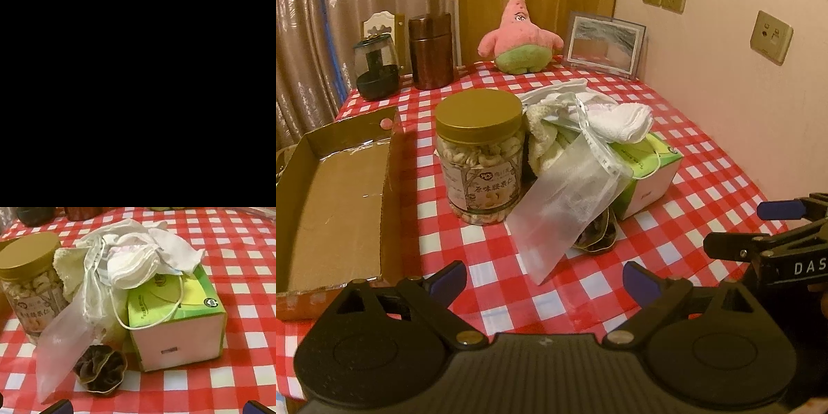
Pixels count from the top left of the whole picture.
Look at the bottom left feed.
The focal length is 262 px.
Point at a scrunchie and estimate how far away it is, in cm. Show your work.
Pixel: (100, 373)
Edges: (86, 389), (116, 351)
Size in the image = sqrt((116 - 86)^2 + (389 - 351)^2) = 48 px
Real size: about 5.7 cm
Depth = focal length * real size / size in the image = 262 * 5.7 / 48 = 31.1 cm
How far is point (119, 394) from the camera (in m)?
0.298
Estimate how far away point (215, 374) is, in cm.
30.6
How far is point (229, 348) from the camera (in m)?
0.330
